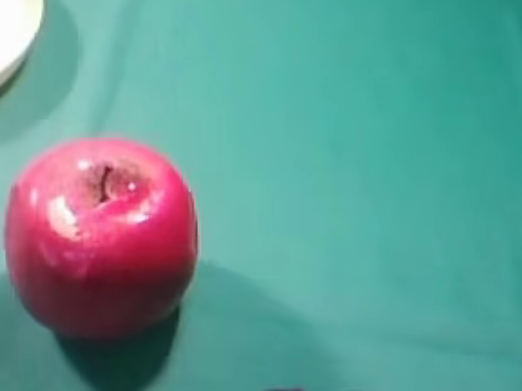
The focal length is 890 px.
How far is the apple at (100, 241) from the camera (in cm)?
35.0
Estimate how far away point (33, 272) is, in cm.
33.0
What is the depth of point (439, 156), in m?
0.479
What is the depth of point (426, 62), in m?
0.533
